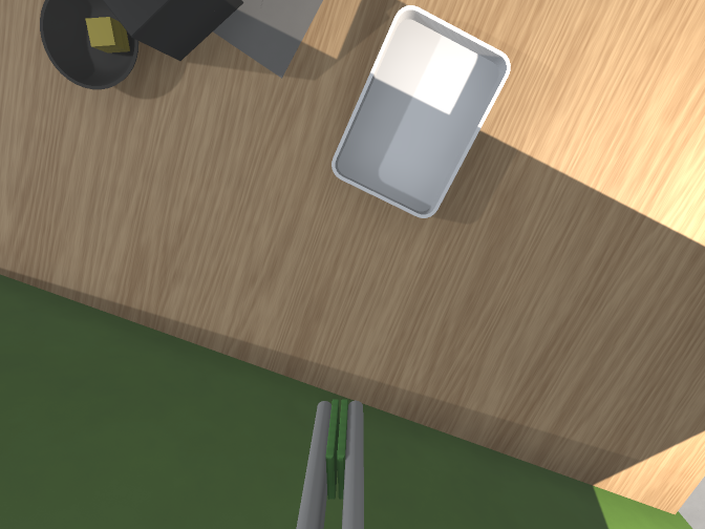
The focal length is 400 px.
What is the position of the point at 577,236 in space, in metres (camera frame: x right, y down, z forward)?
(0.229, -0.028, 0.399)

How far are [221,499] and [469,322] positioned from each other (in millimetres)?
284

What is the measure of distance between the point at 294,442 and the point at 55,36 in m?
0.431

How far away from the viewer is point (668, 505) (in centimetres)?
47.2

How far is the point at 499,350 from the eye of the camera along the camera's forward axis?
43.6cm

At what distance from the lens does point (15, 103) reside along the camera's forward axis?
0.405m

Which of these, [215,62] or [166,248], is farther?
[166,248]

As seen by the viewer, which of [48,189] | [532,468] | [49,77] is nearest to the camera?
[49,77]

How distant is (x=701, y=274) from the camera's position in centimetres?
39.9

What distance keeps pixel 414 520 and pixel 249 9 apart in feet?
1.551

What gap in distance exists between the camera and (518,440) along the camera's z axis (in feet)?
1.519

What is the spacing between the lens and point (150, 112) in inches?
15.66

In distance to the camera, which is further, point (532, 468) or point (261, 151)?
point (532, 468)

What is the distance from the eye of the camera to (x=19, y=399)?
313 millimetres

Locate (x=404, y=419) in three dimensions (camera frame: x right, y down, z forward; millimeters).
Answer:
(62, 182, 464)

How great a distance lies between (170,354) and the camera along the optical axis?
427mm

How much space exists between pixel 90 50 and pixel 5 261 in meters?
0.249
